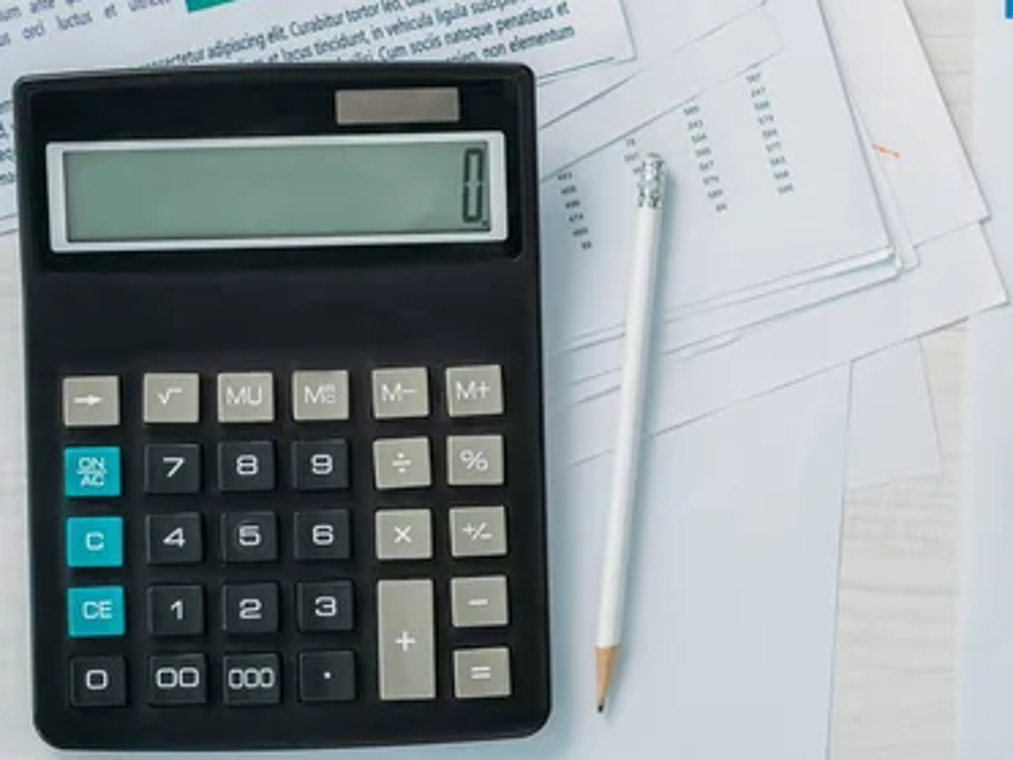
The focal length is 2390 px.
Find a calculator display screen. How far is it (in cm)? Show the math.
Pixel: (276, 194)
Edges: (53, 200), (505, 183)
Apparent span = √((505 - 53)² + (200 - 183)²) = 452 px
Real span ≈ 13.6 cm
Depth = focal length · real span / apparent span = 2390 · 13.6 / 452 = 71.9 cm
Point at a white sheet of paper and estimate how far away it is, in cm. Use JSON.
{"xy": [665, 668], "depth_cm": 74.1}
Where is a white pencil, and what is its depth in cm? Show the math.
Pixel: (630, 412)
Edges: (603, 706), (652, 156)
Apparent span = √((652 - 603)² + (706 - 156)²) = 552 px
Real span ≈ 17.0 cm
Depth = focal length · real span / apparent span = 2390 · 17.0 / 552 = 73.6 cm
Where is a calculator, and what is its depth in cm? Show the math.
Pixel: (284, 407)
Edges: (273, 69), (295, 745)
Apparent span = √((295 - 273)² + (745 - 69)²) = 676 px
Real span ≈ 20.3 cm
Depth = focal length · real span / apparent span = 2390 · 20.3 / 676 = 71.8 cm
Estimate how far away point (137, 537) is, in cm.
71.6
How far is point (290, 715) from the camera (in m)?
0.718
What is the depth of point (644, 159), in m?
0.742
